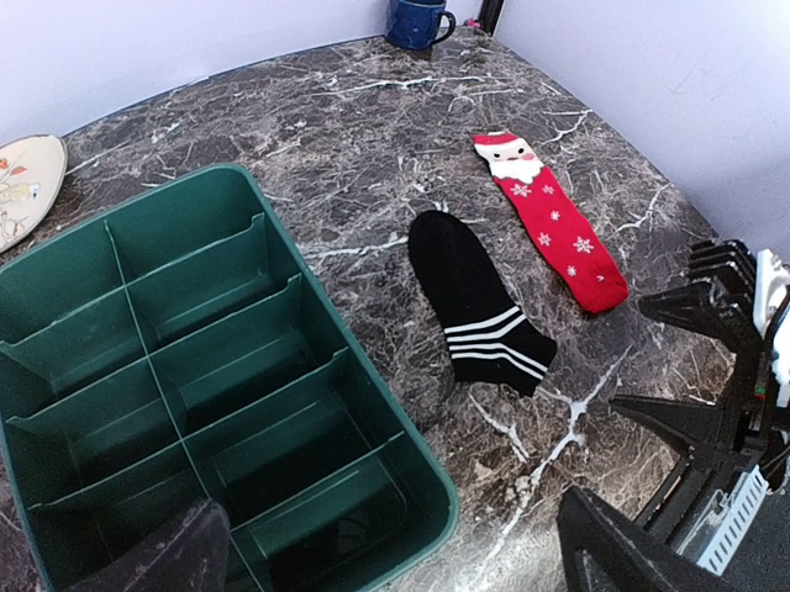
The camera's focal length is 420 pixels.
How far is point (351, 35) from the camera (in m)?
0.610
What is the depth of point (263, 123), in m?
0.459
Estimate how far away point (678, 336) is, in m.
0.383
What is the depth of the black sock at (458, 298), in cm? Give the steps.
True size: about 18.2 cm
Endpoints: (409, 233), (531, 395)
Size in pixels = sqrt((531 - 409)^2 + (395 - 233)^2) = 203 px
Distance = focal length * true size / size in pixels = 420 * 18.2 / 203 = 37.7 cm
